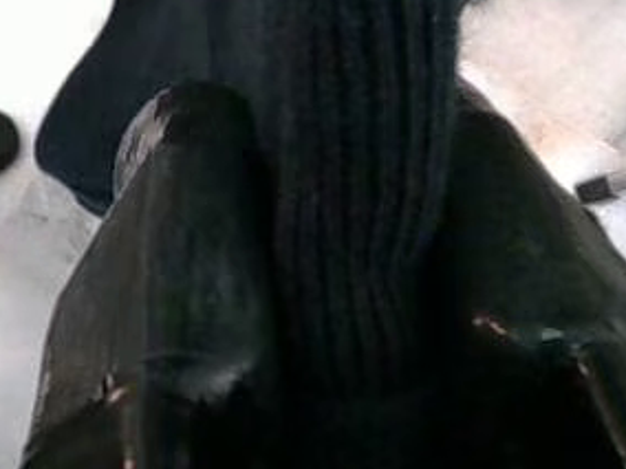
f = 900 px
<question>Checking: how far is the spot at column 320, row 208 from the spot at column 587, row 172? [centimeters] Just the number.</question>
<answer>88</answer>
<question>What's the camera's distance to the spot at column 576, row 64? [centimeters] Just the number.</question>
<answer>92</answer>
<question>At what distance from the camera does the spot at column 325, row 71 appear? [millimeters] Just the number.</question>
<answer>61</answer>
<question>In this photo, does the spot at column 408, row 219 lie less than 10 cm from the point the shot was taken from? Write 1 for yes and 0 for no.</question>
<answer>1</answer>
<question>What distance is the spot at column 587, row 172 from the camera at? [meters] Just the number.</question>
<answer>0.90</answer>
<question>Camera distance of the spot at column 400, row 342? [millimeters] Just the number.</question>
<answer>66</answer>
